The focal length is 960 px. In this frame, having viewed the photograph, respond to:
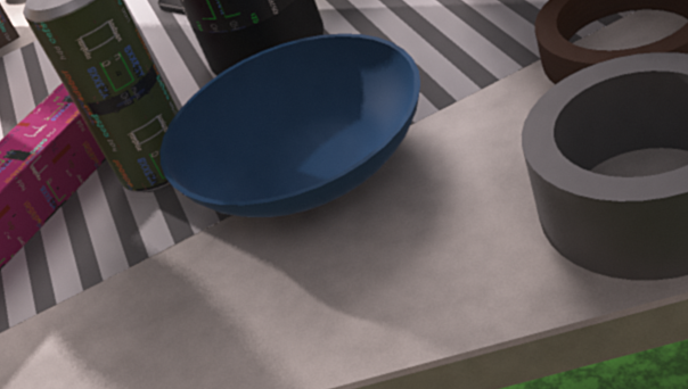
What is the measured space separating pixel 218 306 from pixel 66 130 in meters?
0.185

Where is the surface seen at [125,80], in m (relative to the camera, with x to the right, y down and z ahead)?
(-0.124, -0.065, 0.544)

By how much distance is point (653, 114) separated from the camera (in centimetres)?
47.6

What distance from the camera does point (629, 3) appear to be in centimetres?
58.5

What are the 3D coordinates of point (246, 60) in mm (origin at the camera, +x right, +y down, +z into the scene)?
(-61, -84, 604)

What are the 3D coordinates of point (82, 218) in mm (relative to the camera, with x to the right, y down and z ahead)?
(-163, 15, 596)

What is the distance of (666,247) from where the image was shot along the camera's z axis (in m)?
0.413

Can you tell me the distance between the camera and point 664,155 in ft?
1.590

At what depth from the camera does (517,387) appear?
1304 millimetres

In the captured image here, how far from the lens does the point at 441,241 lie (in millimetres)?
485

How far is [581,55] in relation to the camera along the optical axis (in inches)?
20.75

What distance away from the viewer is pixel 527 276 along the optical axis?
450 millimetres

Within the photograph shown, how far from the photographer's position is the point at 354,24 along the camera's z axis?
0.677 metres
